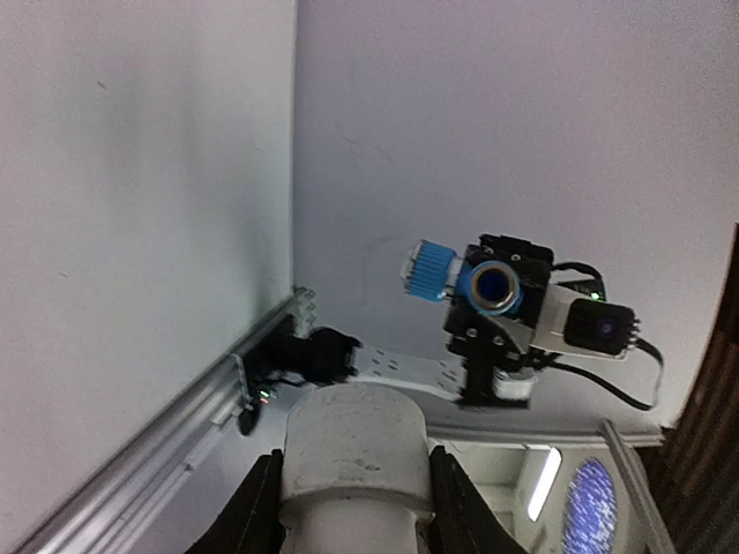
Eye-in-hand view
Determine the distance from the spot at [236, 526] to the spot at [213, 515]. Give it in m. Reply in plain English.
The Euclidean distance from the spot at [236, 526] to the spot at [213, 515] measures 0.555 meters.
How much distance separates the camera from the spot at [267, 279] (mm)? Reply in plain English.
The spot at [267, 279] lies at roughly 664 millimeters from the camera.
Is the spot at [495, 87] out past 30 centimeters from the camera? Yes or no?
Yes
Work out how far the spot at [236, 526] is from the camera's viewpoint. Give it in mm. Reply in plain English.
Looking through the camera, the spot at [236, 526] is about 60 millimeters away.
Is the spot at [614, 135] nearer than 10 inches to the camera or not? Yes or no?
No
